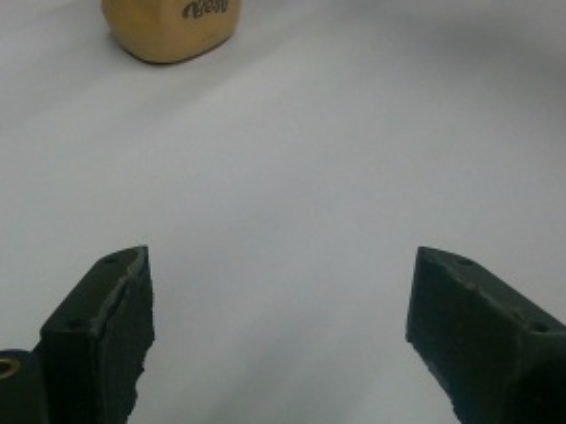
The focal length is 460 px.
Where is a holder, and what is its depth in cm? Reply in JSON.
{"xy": [172, 26], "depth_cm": 26.0}
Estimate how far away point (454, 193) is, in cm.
24.3
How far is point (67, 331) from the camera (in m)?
0.069
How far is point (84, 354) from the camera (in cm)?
6.9
